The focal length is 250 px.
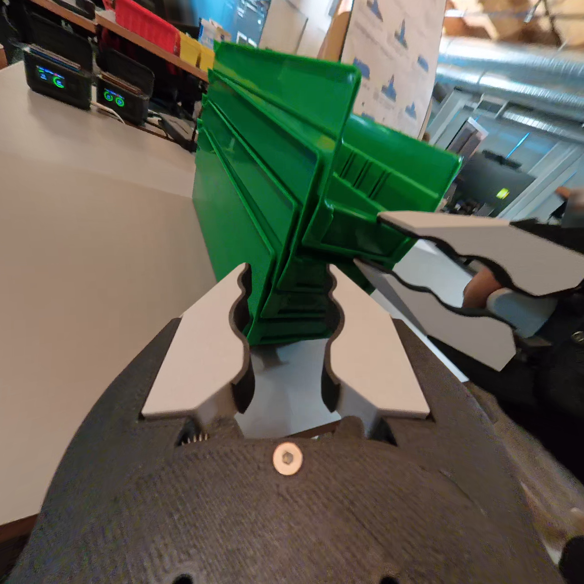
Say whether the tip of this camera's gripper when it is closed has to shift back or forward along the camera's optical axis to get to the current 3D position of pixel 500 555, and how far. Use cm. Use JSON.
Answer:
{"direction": "back", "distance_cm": 11.4}

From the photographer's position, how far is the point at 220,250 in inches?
9.63

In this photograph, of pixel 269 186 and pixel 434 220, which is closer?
pixel 434 220

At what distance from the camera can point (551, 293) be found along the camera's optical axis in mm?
123

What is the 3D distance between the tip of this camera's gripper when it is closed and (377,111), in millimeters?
569

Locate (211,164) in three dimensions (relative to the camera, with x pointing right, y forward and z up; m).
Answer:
(-0.088, 0.267, 0.139)

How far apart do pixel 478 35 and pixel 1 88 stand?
25.119 feet

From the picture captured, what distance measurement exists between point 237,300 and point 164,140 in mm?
547

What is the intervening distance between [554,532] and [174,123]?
4.815ft

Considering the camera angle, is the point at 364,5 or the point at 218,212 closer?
the point at 218,212

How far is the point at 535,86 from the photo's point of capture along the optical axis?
4.283 meters

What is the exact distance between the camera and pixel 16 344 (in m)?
0.145

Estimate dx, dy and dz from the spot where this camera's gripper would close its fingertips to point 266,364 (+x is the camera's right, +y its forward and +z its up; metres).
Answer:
(-0.022, 0.064, -0.078)

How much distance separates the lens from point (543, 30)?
3924 millimetres

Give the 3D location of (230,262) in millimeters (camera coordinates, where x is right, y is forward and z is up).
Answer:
(-56, 221, 27)

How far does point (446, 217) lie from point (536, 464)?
1.981 metres

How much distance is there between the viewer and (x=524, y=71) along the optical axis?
13.355 feet

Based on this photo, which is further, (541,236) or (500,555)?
(541,236)

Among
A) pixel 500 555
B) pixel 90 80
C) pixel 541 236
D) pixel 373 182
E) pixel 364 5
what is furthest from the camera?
pixel 364 5

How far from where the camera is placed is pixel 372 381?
7.0cm

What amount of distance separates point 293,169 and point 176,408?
0.129 meters

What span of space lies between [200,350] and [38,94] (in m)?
0.582

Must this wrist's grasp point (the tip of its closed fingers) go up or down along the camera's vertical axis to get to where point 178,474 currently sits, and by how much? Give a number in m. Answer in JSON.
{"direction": "down", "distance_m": 0.050}

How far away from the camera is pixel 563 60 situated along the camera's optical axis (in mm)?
3547

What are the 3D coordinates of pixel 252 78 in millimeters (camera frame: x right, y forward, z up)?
(-31, 191, 166)

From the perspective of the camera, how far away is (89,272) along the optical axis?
0.202m

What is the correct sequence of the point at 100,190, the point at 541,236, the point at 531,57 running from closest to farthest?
the point at 541,236
the point at 100,190
the point at 531,57
